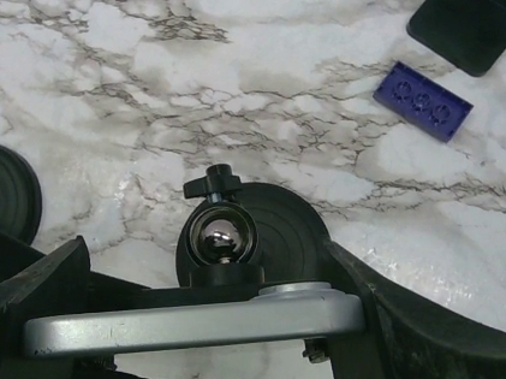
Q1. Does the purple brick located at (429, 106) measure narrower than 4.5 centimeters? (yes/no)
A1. yes

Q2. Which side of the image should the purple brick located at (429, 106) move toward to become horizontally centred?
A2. left

